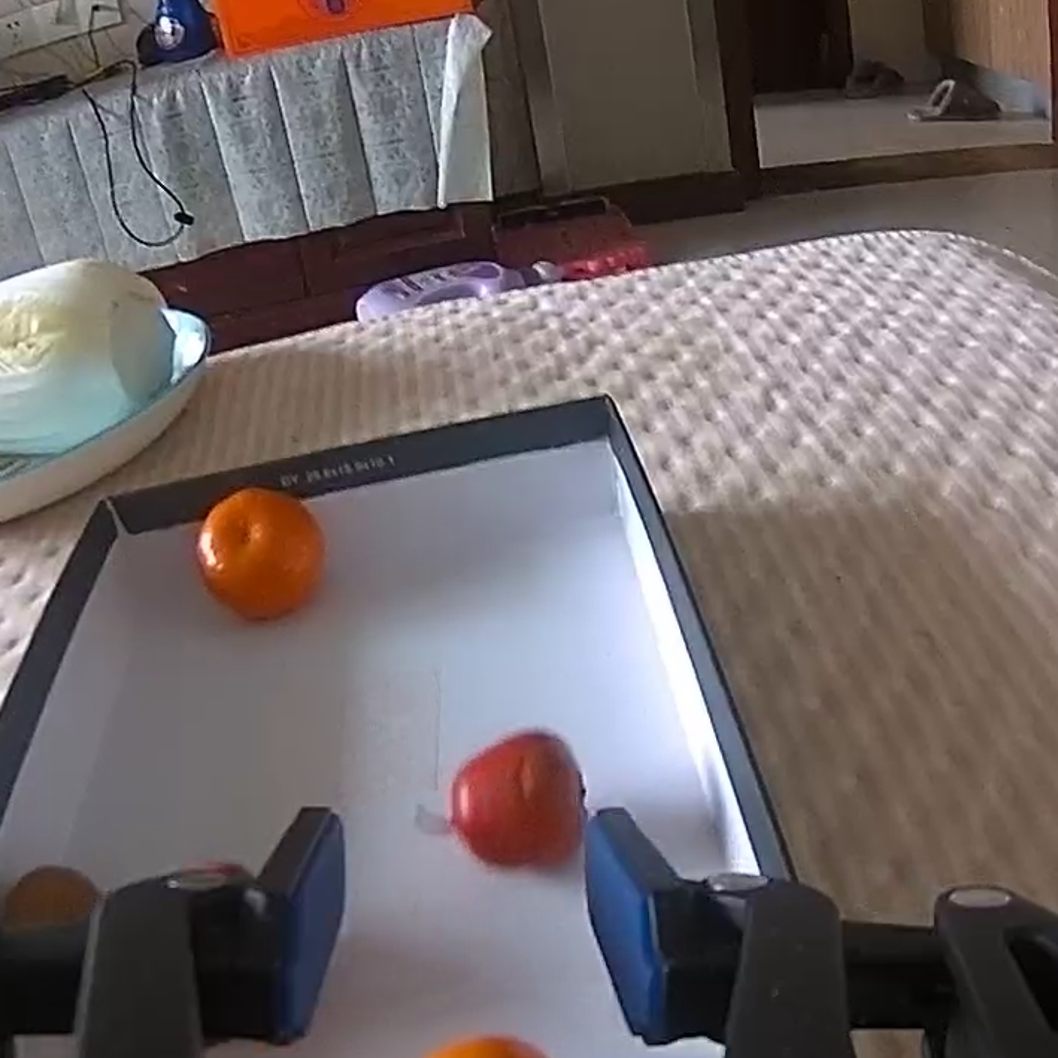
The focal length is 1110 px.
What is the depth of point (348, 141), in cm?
166.4
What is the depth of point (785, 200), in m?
2.230
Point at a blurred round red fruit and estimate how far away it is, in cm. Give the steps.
Pixel: (517, 800)
Edge pixels: (516, 731), (516, 870)
Size in the image = 870 − 731 = 139 px
True size ≈ 3.1 cm
Distance = focal length × true size ÷ size in the image = 1110 × 3.1 ÷ 139 = 24.8 cm
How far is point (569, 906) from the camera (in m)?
0.232
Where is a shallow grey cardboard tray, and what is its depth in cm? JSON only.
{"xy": [29, 693], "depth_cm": 28.2}
